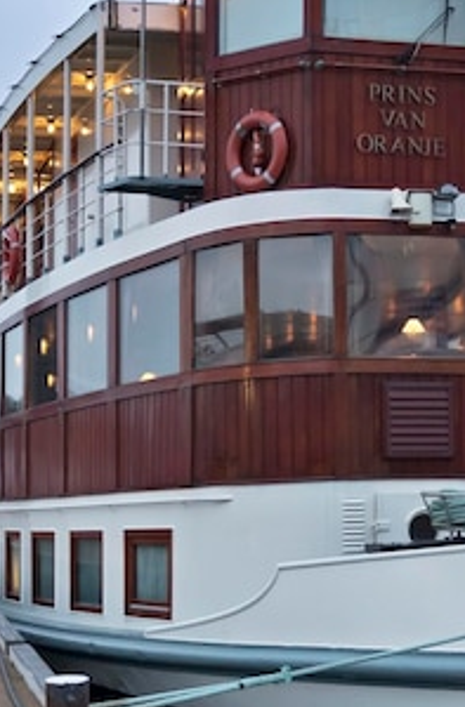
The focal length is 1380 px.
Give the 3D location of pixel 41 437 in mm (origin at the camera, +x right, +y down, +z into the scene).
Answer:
(-2316, 1018, 16736)

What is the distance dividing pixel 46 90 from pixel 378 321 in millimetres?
8787

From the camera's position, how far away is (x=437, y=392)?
12.1 metres

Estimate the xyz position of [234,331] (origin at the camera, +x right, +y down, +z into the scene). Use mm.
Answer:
(23, -204, 12635)

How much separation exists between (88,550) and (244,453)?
3309mm

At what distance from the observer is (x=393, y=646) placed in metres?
10.4

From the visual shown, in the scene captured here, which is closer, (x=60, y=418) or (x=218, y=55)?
(x=218, y=55)

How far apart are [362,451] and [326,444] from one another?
0.32m

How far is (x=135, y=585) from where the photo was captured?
13784mm

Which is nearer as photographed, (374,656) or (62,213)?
(374,656)

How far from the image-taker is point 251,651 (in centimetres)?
1168

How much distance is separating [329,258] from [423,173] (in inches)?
48.5

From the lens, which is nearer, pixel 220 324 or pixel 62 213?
pixel 220 324

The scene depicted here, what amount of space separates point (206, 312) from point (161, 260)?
3.13 feet

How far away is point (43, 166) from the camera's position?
22312mm

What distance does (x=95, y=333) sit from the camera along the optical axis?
15.2m

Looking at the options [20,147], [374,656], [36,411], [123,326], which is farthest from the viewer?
[20,147]

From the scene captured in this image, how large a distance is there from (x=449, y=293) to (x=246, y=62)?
9.44ft

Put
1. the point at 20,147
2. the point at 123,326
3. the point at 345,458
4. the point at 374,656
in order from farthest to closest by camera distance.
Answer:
the point at 20,147 → the point at 123,326 → the point at 345,458 → the point at 374,656

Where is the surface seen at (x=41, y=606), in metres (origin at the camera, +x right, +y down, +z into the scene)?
(-2.26, 3.00, 16.26)

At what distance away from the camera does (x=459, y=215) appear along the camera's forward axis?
40.2ft

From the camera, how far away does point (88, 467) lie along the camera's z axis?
15.0 m

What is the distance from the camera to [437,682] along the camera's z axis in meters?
10.0
